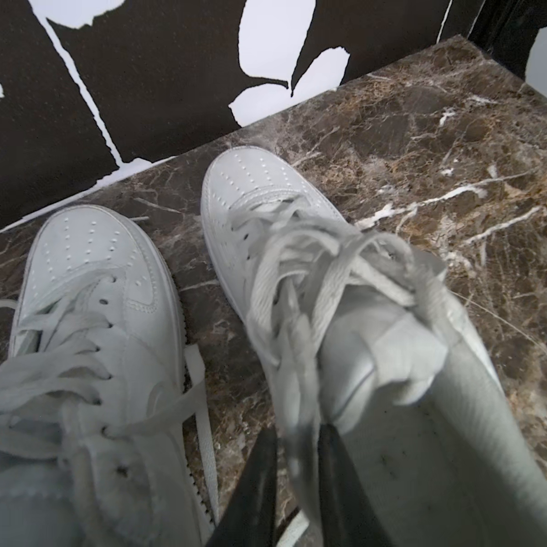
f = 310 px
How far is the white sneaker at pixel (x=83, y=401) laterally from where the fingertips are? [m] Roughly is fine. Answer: 0.07m left
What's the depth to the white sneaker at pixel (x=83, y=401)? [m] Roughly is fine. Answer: 0.10m
